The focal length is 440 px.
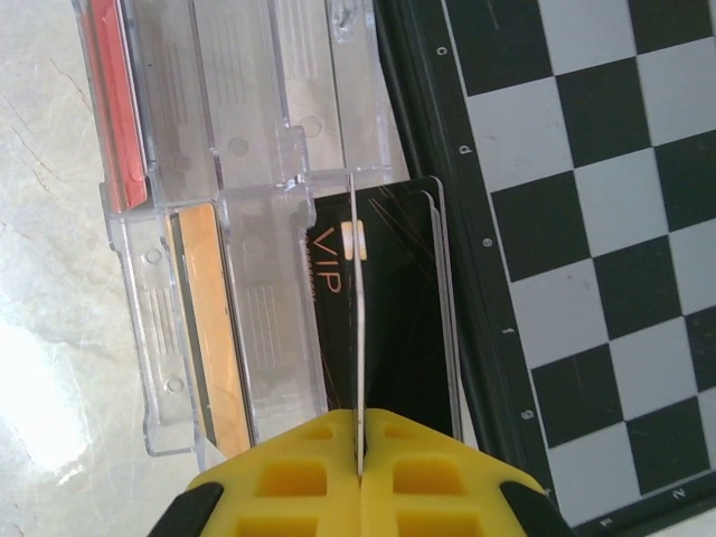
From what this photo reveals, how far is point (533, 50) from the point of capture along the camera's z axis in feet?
0.59

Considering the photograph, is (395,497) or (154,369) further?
(154,369)

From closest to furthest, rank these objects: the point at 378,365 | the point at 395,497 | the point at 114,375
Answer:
1. the point at 395,497
2. the point at 378,365
3. the point at 114,375

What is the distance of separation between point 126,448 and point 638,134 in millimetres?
274

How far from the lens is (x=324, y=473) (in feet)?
0.23

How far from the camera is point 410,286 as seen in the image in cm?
12.1

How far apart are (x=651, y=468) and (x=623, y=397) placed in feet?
0.13

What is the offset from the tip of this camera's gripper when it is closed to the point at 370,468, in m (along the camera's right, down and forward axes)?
(0.001, -0.005, -0.026)

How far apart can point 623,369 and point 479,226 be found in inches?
3.83

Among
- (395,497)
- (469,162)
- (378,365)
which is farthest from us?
(469,162)

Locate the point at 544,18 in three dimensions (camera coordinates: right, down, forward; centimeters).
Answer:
(7.9, -10.4, 18.0)

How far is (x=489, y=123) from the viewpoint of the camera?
0.18 meters

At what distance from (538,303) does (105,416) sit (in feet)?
0.67

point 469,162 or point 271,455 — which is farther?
point 469,162

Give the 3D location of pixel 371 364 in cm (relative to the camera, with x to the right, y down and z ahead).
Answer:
(0.5, 2.6, 12.3)

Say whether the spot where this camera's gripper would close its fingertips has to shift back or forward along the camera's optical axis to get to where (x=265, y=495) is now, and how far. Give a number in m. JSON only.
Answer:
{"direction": "back", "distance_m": 0.024}

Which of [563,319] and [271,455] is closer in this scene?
[271,455]

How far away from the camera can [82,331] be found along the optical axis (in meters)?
0.20

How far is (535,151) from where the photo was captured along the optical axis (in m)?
0.18

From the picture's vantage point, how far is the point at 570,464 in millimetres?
200

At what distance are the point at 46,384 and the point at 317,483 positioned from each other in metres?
0.18

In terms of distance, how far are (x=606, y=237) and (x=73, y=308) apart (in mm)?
241

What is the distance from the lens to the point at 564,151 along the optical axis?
0.610 ft

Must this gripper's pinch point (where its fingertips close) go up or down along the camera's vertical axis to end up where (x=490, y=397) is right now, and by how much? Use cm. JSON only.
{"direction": "down", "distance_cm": 2.2}

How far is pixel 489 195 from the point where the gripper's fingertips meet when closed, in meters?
0.12

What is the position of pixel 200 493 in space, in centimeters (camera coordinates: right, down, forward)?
(-2.1, 3.1, 6.1)

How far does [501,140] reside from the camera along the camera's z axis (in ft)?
0.59
